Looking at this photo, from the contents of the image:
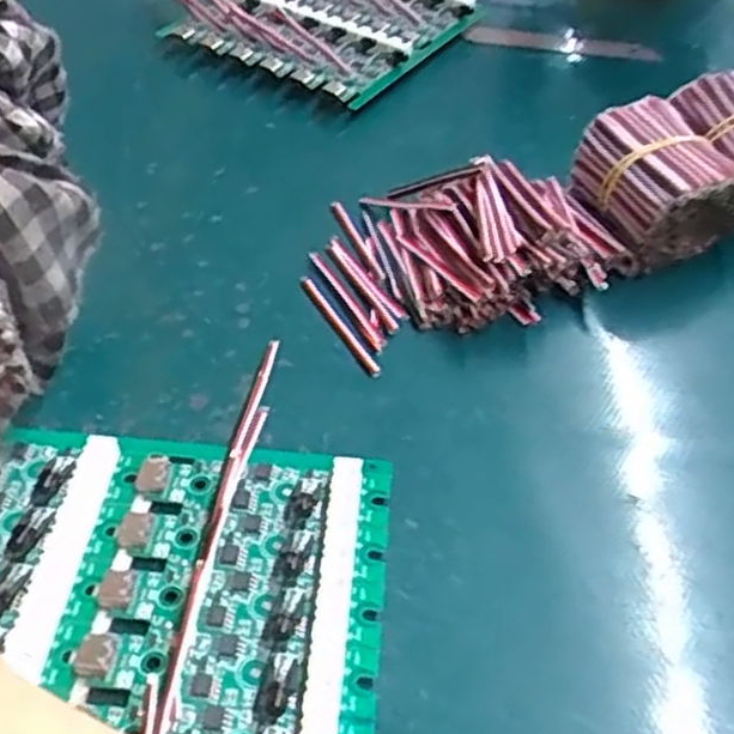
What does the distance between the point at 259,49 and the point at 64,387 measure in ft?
0.644

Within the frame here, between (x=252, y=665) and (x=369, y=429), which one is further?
(x=369, y=429)

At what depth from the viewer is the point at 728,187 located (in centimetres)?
27.0

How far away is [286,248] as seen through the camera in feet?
0.969

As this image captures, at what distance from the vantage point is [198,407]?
0.246 m

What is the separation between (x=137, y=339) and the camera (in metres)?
0.261

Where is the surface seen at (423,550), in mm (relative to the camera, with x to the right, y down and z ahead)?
(14, 45, 214)

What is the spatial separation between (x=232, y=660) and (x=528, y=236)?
0.151 meters

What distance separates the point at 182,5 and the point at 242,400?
0.243 m

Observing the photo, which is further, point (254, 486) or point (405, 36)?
point (405, 36)

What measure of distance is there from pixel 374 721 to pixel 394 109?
26.3 cm

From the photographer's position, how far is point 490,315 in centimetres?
26.8

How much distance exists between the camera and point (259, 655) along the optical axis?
0.191 metres

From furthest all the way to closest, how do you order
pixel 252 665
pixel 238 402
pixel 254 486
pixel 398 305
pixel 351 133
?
1. pixel 351 133
2. pixel 398 305
3. pixel 238 402
4. pixel 254 486
5. pixel 252 665

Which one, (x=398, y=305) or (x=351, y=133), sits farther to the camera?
(x=351, y=133)

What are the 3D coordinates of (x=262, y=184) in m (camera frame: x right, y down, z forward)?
(-0.039, -0.068, 0.325)

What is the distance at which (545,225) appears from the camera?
26.5cm

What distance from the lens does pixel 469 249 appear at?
27.4cm

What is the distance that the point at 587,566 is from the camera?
0.211 meters

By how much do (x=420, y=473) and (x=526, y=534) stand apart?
3.1cm

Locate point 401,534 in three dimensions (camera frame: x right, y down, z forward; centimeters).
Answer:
(0.9, 4.2, 21.7)

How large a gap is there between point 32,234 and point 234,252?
0.302ft

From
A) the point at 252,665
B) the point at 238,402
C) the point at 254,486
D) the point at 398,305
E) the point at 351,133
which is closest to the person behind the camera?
the point at 252,665
